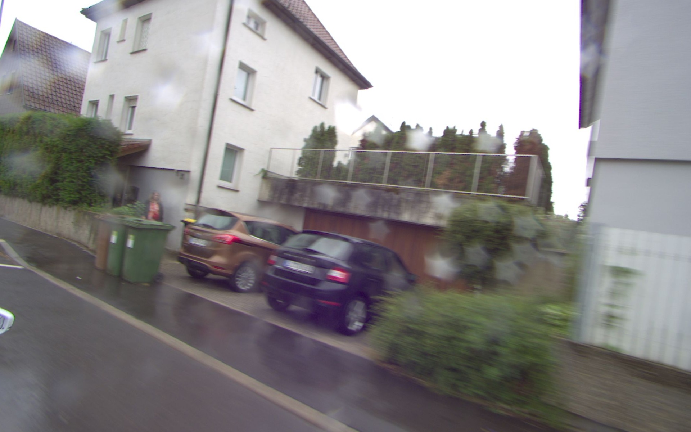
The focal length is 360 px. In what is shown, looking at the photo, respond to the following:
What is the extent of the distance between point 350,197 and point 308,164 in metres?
2.78

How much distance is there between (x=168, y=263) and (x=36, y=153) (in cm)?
538

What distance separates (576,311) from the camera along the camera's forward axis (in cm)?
363

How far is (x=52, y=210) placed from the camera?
9.58 metres

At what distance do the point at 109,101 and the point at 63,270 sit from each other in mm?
7394

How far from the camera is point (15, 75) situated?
20.2 meters

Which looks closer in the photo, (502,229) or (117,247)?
(502,229)

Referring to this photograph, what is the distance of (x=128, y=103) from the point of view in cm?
1277

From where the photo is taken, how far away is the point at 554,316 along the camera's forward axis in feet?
12.0

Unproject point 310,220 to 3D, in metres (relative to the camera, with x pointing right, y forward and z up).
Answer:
(-1.23, 11.92, 0.16)

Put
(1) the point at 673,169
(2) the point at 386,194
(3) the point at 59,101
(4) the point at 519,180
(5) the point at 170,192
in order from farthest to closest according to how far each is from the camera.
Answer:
(3) the point at 59,101 → (5) the point at 170,192 → (2) the point at 386,194 → (4) the point at 519,180 → (1) the point at 673,169

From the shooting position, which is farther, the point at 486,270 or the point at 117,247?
the point at 117,247

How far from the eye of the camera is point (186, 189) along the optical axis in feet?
33.5

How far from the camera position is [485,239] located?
5.57 meters

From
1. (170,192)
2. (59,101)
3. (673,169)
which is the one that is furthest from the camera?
(59,101)

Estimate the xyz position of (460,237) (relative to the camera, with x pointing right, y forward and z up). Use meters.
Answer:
(1.86, 5.79, -0.18)

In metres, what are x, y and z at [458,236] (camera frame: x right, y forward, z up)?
(1.83, 5.81, -0.17)

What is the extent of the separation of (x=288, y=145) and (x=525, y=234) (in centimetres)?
978

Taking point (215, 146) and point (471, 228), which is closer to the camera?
point (471, 228)

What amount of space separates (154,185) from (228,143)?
268 centimetres

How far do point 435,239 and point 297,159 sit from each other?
6609mm

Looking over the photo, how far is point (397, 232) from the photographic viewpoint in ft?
33.2

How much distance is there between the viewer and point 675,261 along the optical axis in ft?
9.19
